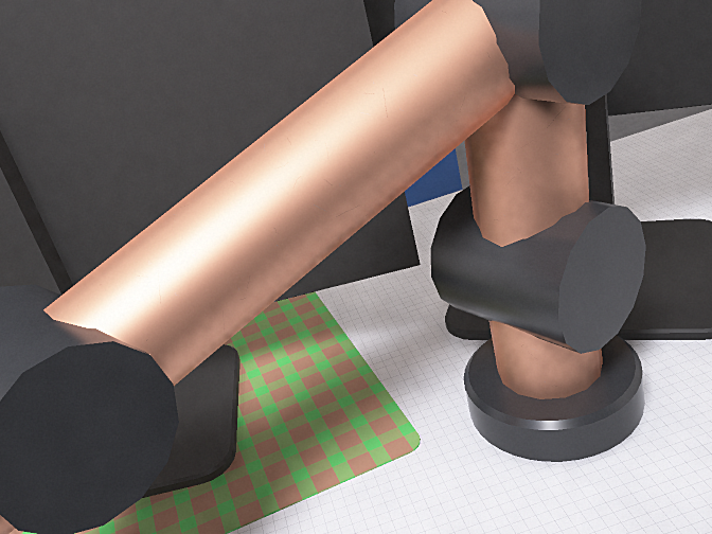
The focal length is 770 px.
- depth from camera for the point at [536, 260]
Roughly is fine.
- 0.44 m
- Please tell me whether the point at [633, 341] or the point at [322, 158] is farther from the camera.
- the point at [633, 341]
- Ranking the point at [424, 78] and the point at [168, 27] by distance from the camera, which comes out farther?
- the point at [168, 27]
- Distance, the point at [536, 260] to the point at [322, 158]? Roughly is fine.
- 0.15 m
